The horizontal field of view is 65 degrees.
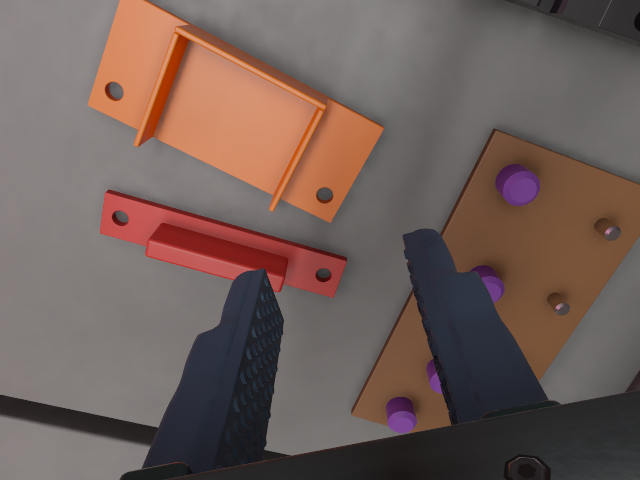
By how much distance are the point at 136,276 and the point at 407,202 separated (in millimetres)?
179

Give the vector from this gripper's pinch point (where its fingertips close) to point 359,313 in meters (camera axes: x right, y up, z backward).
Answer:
(0.020, -0.037, -0.181)

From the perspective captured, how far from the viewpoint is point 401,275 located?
321mm

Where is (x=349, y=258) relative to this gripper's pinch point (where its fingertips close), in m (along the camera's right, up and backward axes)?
(0.012, 0.000, -0.164)

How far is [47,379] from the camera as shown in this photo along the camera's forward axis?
1.190ft

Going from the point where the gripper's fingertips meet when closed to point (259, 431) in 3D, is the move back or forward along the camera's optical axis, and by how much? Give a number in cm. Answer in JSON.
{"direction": "back", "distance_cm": 4.3}

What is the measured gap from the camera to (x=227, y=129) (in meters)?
0.278

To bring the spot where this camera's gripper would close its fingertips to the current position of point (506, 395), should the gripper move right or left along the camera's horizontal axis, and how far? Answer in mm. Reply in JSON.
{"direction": "right", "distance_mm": 23}

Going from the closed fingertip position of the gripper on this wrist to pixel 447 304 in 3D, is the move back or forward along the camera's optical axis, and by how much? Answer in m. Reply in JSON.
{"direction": "back", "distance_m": 0.046}

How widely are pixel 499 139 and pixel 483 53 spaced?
46mm

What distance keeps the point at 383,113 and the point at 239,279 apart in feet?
0.545

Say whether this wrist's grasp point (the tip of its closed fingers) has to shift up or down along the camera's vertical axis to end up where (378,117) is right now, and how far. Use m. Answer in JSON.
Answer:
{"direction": "up", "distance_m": 0.080}

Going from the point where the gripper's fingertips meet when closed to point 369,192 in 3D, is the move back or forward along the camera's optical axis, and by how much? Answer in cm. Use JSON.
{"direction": "forward", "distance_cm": 14.6}

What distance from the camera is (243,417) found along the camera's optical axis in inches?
4.04

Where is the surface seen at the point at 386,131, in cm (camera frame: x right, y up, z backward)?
(3.7, 6.1, -28.3)

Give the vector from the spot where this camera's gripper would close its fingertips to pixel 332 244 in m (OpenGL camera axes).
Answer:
(0.002, 0.009, -0.161)

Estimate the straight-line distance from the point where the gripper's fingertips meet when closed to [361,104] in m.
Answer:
0.152

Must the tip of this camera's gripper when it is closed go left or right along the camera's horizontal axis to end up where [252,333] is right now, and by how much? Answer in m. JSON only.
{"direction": "left", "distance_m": 0.023}

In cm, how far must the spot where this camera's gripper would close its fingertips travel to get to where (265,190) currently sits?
15.1

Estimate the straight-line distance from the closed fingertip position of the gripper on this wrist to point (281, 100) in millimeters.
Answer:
150
